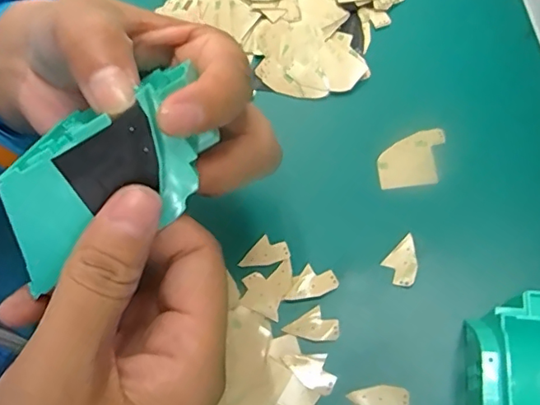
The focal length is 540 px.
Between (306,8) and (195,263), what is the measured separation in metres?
0.209

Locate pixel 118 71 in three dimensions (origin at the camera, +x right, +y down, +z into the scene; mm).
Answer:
(-46, -40, 162)

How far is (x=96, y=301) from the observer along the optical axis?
0.149 m

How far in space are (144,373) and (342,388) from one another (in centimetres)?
11.9

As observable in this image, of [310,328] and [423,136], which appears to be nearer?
[310,328]

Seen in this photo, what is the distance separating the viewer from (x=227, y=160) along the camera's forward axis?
0.188 metres

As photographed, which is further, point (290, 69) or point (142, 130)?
point (290, 69)

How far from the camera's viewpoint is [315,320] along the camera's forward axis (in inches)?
10.16

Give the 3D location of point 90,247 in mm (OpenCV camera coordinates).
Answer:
(-52, 13, 155)

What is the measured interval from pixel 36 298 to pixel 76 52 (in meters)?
0.082

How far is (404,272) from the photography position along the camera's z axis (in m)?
0.262

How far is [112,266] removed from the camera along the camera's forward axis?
0.155m

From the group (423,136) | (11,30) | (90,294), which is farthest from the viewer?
(423,136)

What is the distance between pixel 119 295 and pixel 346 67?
0.205m

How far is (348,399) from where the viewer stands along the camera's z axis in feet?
0.796

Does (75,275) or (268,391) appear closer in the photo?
(75,275)

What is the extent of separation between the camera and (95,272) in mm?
152

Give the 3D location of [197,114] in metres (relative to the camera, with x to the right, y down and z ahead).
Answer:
(-0.022, -0.027, 0.163)

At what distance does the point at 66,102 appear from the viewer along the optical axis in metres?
0.226

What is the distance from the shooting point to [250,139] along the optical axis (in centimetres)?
19.9

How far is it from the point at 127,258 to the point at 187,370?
0.037 metres

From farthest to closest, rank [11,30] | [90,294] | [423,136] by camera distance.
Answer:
[423,136] → [11,30] → [90,294]
